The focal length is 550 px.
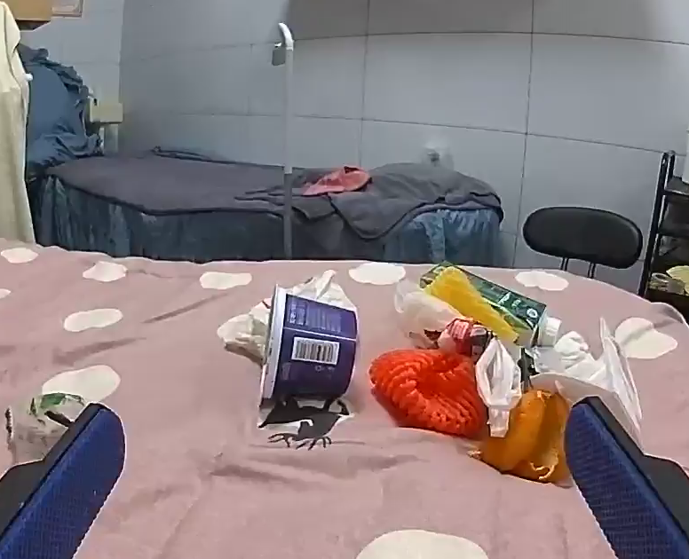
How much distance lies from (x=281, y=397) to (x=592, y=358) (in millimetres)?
255

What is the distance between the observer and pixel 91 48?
2634 mm

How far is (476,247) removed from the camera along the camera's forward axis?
4.212 feet

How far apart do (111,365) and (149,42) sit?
2647 millimetres

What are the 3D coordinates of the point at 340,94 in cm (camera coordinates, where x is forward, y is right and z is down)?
(186.6, -1.5, -65.6)

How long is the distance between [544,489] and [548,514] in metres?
0.032

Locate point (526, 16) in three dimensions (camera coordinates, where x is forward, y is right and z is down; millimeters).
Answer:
(1386, 526, -755)

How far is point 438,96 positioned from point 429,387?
1426 millimetres

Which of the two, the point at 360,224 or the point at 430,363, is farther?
the point at 360,224

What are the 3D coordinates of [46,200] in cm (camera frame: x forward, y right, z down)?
(186.4, -114.6, -29.3)

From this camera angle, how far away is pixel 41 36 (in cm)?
238.1

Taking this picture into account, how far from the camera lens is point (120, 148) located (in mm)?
2871

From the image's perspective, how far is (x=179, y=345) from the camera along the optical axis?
1.636ft

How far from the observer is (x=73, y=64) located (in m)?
2.573

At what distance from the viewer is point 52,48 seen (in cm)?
245.4

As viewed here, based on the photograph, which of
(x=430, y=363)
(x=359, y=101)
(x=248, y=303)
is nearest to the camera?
(x=430, y=363)

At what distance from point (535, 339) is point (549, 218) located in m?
0.946

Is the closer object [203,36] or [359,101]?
[359,101]

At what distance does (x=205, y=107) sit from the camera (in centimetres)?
235.9

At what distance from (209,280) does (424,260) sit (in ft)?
1.753

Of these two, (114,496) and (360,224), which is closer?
(114,496)

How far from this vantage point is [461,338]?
391 millimetres

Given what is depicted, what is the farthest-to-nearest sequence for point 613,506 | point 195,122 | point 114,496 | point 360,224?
point 195,122 → point 360,224 → point 114,496 → point 613,506
